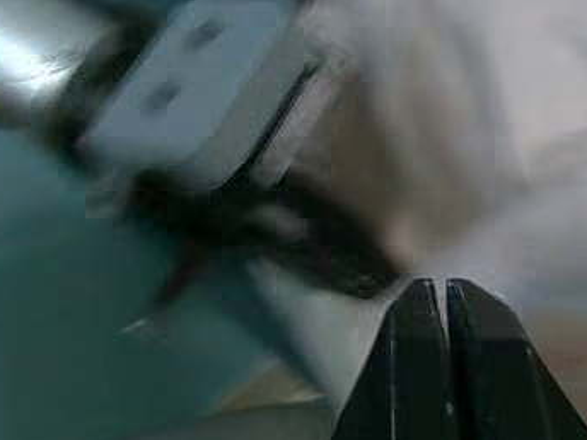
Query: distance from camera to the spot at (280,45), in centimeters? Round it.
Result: Roughly 19 cm from the viewpoint.
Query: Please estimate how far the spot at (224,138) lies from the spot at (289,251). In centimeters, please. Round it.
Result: 5 cm or so.
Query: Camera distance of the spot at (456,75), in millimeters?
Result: The spot at (456,75) sits about 204 mm away.
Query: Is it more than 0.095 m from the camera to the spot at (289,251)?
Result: yes
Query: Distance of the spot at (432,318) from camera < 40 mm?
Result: no
